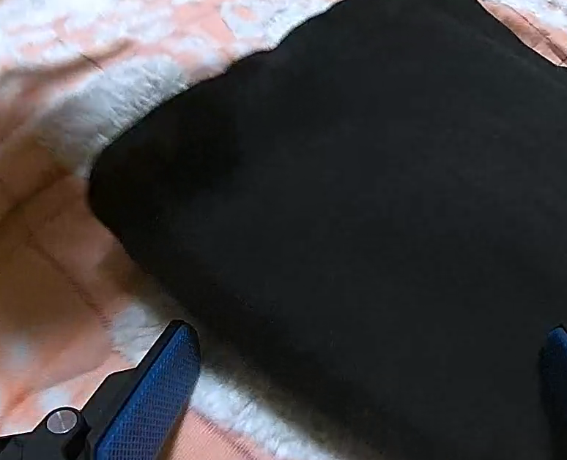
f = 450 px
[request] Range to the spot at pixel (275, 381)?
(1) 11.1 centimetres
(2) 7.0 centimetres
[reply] (1) 11.1 centimetres
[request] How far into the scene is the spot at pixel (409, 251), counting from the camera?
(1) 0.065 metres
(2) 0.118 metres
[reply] (2) 0.118 metres
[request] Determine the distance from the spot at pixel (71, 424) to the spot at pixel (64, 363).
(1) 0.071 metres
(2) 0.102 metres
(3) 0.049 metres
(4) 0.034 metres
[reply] (3) 0.049 metres
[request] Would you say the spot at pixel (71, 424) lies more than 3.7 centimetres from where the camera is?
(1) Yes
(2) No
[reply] (1) Yes
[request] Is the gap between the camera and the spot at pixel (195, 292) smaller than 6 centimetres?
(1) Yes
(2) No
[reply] (2) No
